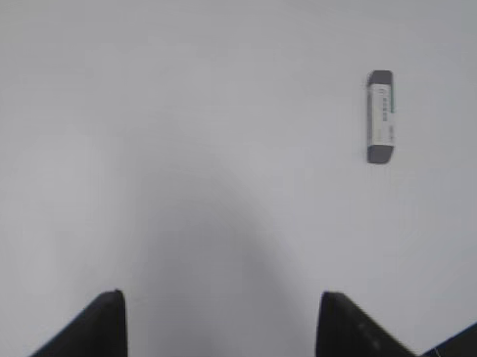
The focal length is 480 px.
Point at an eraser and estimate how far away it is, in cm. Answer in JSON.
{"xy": [381, 111], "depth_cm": 33.3}
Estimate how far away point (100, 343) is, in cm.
9.6
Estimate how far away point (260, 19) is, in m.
0.34
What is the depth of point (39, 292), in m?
0.30
